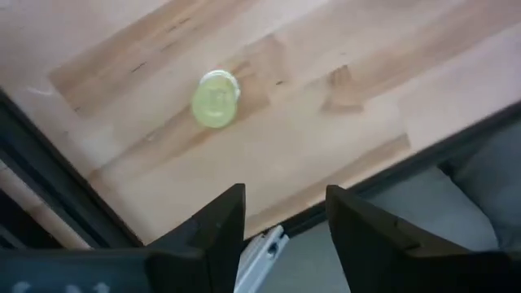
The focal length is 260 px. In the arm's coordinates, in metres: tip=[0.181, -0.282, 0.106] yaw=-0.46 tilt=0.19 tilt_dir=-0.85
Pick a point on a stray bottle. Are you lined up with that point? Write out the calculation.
Stray bottle: at (215, 98)
Going straight down, the gripper lands at: (254, 121)
Gap right in the image ~ -0.027 m
Gap up in the image ~ 0.018 m
Image right, in the arm's axes = (cos(yaw), sin(yaw)) = (cos(-0.46), sin(-0.46)) = (0.896, -0.444)
Image up, in the arm's axes = (-sin(yaw), cos(yaw)) = (0.444, 0.896)
Move = gap right * image right + gap up * image up = -0.027 * (0.896, -0.444) + 0.018 * (0.444, 0.896) = (-0.016, 0.028) m
Goal = tip + move = (0.181, -0.282) + (-0.016, 0.028) = (0.165, -0.254) m
Length of the move = sqrt((-0.016)**2 + 0.028**2) = 0.032 m
Lined up (within 0.02 m)? 0.032 >= 0.02, so no
